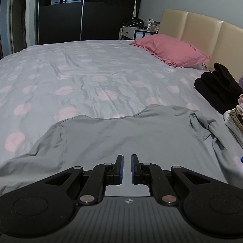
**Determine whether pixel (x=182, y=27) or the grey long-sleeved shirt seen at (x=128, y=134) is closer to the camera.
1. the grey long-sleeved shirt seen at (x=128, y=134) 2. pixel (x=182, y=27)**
1.

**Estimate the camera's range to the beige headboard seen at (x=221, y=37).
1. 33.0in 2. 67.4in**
1.

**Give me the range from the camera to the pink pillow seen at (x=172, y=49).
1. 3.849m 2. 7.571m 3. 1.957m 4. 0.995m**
4.

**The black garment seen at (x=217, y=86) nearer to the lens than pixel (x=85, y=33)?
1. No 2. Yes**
2.

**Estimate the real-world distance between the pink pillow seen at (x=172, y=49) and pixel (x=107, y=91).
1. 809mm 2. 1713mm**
1.

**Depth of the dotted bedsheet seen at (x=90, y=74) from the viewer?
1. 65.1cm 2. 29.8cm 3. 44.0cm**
1.

